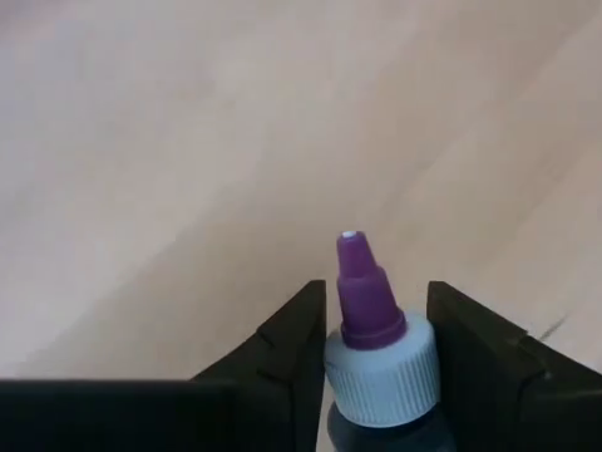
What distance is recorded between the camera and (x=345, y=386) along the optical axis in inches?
3.28

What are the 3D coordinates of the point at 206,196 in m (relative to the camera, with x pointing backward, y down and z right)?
(-0.165, -0.012, -0.037)

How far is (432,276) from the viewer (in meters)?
0.177

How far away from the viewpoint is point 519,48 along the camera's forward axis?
185 millimetres

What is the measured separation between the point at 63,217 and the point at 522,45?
21.3 cm

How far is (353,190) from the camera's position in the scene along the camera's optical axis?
17.3 cm

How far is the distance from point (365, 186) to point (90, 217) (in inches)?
4.25

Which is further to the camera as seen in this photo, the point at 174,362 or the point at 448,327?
the point at 174,362

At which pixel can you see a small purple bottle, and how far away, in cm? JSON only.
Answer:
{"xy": [374, 364], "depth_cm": 8.0}

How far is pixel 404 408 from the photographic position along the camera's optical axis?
0.079 meters

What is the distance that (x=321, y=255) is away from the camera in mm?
170

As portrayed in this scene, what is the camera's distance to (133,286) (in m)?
0.160

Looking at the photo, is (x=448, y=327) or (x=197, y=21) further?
(x=197, y=21)

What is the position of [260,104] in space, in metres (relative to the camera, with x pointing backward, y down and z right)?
(-0.168, -0.049, -0.016)

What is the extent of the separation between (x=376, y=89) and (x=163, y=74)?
0.286 feet

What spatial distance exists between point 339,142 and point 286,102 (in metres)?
0.027

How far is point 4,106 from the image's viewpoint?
6.15 inches

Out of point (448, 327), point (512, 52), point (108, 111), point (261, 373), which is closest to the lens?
point (261, 373)
